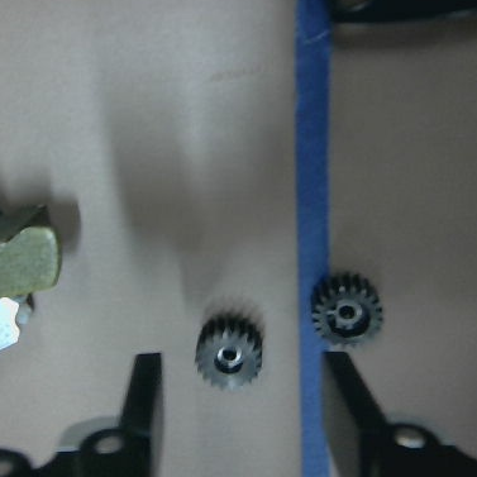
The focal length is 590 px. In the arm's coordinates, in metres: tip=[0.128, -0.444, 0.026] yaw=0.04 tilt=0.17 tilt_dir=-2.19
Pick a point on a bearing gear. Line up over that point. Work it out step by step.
Bearing gear: at (346, 303)
Spot straight below the gripper: (244, 328)
Error right in the image ~ 0.031 m
Error up in the image ~ 0.012 m
Image right, in the arm's axes = (cos(yaw), sin(yaw)) = (cos(0.04), sin(0.04)) = (0.999, 0.040)
Image up, in the arm's axes = (-sin(yaw), cos(yaw)) = (-0.040, 0.999)
Move = error right * image right + error up * image up = 0.031 * (0.999, 0.040) + 0.012 * (-0.040, 0.999) = (0.030, 0.013) m
New position = tip + move = (0.128, -0.444) + (0.030, 0.013) = (0.158, -0.431) m
Length of the move = sqrt(0.030**2 + 0.013**2) = 0.033 m
Lined up before the move (within 0.02 m)? 0.033 >= 0.02, so no
